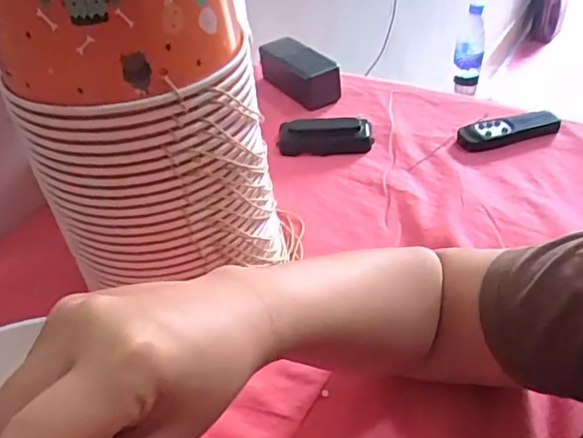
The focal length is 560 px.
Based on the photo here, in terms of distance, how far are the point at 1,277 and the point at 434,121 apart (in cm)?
52.5

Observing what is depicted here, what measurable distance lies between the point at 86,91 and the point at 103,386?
19.1cm

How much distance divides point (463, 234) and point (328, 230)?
4.99 inches

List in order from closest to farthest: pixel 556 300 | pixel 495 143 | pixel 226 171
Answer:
pixel 556 300, pixel 226 171, pixel 495 143

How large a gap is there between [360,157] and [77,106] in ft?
1.252

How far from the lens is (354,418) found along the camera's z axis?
1.280 feet

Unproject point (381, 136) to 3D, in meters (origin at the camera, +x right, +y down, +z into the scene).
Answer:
(0.109, -0.099, 0.669)

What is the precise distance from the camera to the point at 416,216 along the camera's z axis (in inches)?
21.42

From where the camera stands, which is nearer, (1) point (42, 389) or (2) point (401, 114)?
(1) point (42, 389)

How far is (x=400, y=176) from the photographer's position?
23.59 inches

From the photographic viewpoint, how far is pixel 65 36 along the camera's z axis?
11.43 inches

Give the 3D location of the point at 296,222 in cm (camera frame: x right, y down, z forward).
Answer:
(0.5, 0.3, 55.6)

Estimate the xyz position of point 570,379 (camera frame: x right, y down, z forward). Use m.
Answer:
(0.161, 0.093, 0.322)

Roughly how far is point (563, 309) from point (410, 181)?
0.300m

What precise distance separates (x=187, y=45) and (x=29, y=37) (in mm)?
83

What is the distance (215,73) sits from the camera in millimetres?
327

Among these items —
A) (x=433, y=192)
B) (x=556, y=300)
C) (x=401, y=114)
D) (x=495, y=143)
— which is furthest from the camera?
(x=401, y=114)

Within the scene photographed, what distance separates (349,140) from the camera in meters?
0.643

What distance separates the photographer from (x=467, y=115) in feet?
2.300

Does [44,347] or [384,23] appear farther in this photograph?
[384,23]

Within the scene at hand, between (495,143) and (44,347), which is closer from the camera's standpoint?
(44,347)

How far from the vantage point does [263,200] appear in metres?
0.422

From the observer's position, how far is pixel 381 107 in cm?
72.5
